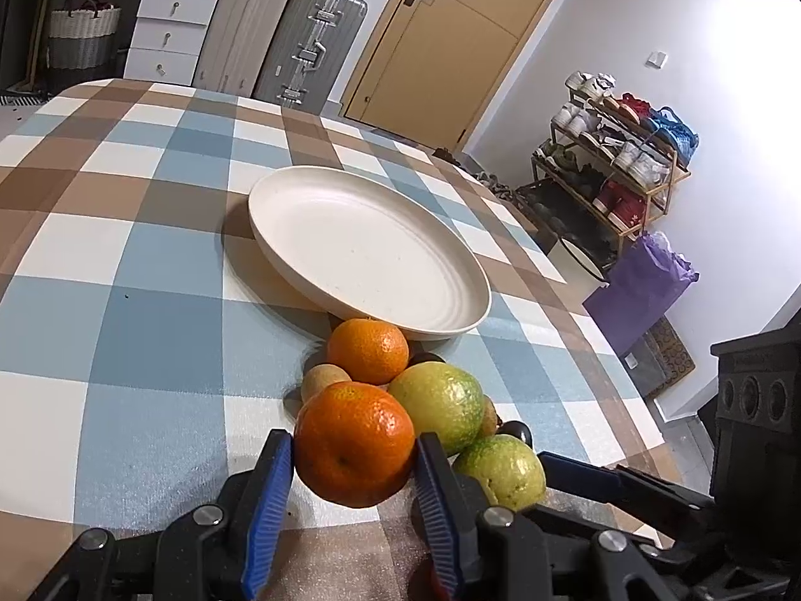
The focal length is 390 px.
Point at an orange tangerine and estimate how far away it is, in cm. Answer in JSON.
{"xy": [352, 431], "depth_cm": 11.3}
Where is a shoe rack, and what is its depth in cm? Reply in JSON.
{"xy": [605, 163], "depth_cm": 152.2}
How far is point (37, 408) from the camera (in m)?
0.148
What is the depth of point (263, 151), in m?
0.433
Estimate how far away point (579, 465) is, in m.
0.181
